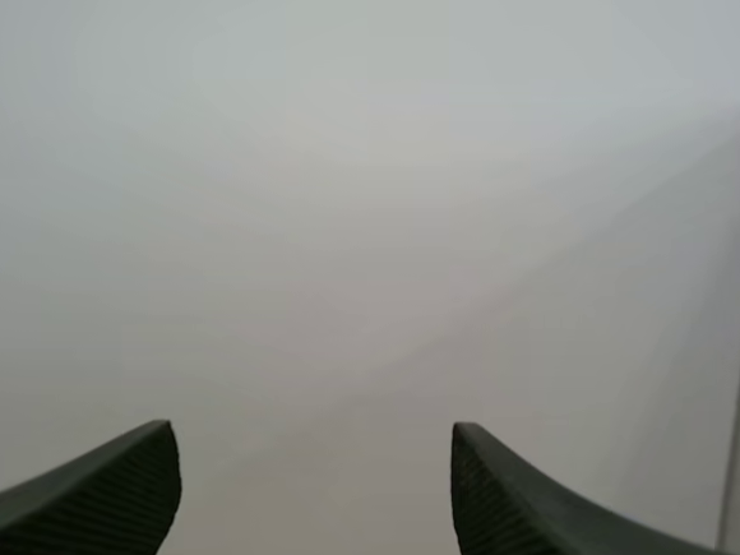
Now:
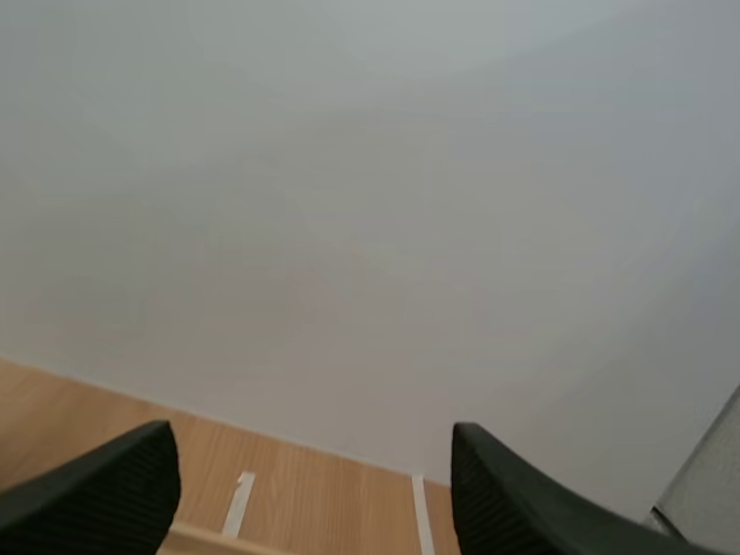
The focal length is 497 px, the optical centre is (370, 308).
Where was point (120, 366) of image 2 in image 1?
out of view
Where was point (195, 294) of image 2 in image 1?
out of view
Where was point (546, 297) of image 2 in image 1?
hidden
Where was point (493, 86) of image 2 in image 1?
[391, 383]
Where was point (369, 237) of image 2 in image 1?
[322, 536]
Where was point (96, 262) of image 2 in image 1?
out of view
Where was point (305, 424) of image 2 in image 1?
out of view
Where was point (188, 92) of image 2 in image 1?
hidden
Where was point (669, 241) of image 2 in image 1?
[594, 458]
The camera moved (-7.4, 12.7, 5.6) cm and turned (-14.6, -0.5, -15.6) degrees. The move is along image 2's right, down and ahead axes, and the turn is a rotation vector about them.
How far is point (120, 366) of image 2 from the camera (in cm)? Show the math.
Match in image 1: out of view, so can't triangulate
Depth by eye ≈ 45.3 cm
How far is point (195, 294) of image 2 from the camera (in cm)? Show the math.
Match in image 1: out of view, so can't triangulate
Depth by eye ≈ 42.8 cm
